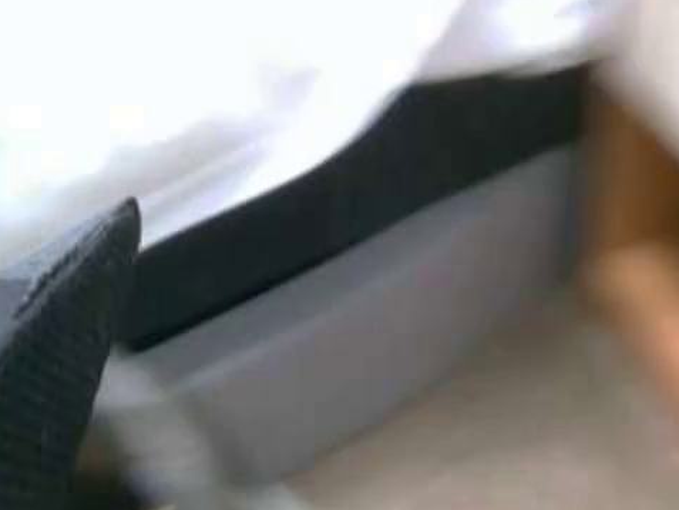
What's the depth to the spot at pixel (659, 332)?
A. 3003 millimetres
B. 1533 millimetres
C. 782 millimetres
C
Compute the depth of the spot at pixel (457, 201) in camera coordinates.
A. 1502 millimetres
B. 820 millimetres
B
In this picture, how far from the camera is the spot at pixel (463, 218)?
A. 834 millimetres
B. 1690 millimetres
A
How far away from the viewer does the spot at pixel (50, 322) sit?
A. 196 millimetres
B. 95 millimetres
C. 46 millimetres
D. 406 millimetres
B
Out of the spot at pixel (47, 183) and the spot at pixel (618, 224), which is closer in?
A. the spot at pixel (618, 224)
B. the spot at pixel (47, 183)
B
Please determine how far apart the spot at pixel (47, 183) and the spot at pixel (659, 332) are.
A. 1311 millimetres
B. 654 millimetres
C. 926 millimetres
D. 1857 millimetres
B
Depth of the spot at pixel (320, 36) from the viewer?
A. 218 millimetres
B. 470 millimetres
B
